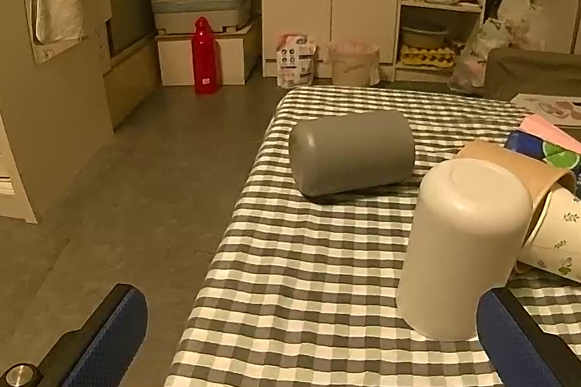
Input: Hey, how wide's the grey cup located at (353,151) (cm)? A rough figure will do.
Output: I'd say 7 cm.
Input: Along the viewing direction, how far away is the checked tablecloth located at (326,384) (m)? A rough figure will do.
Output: The checked tablecloth located at (326,384) sits about 0.21 m away.
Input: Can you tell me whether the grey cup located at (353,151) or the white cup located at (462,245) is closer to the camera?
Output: The white cup is closer to the camera.
